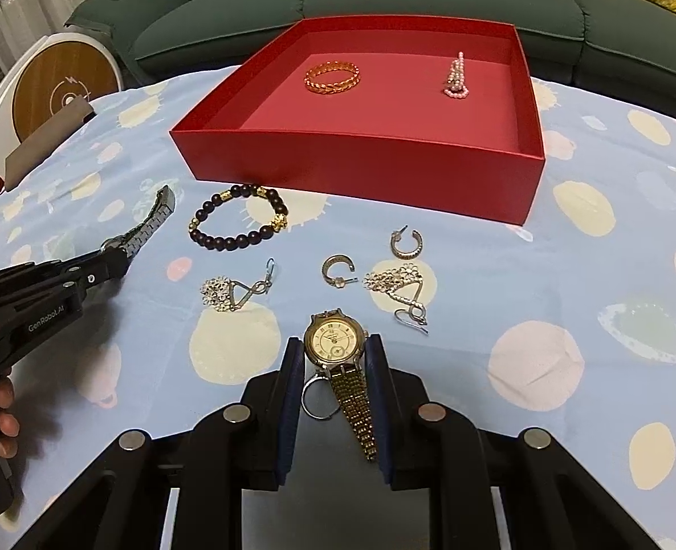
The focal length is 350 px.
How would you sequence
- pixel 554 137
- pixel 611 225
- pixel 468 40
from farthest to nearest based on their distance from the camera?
pixel 468 40 → pixel 554 137 → pixel 611 225

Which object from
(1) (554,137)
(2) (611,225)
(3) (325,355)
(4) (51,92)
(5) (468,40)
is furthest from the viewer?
(4) (51,92)

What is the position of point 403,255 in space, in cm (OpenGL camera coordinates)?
(3.5, 1.0, -18.5)

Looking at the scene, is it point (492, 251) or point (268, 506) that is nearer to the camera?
point (268, 506)

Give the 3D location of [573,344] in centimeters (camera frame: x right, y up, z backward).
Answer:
(11.4, -3.5, -14.0)

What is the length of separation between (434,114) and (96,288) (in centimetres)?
29.5

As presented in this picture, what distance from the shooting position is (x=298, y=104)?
296 millimetres

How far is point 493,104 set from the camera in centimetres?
25.2

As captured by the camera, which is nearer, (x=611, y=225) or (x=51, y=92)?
(x=611, y=225)

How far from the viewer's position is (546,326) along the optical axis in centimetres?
14.9

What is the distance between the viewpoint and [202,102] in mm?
235

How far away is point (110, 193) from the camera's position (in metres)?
0.281

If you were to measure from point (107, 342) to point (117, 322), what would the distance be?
0.050 ft

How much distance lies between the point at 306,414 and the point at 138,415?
95mm

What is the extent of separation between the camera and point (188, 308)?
19.2cm

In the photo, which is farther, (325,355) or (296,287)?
(296,287)

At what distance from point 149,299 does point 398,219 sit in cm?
16.2

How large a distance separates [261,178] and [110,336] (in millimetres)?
147

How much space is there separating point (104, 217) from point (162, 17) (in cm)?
115.2

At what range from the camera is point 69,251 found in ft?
0.809

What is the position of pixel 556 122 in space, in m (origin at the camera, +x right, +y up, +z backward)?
(0.182, 0.123, -0.228)

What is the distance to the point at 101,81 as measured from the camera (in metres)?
0.905

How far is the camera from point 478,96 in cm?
26.3
